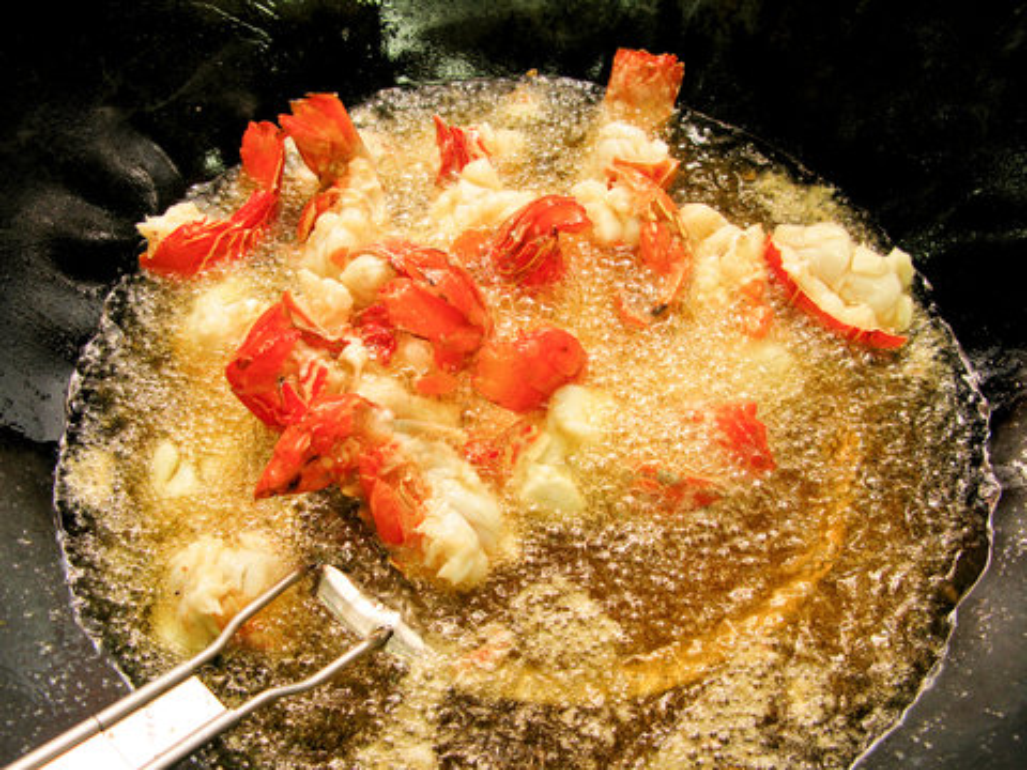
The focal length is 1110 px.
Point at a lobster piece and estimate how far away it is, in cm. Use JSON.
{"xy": [392, 486], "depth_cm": 38.6}
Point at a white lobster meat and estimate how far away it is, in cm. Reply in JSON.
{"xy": [844, 281], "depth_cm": 45.5}
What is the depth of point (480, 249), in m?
0.463
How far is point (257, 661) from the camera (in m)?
0.382
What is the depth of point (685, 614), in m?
0.398
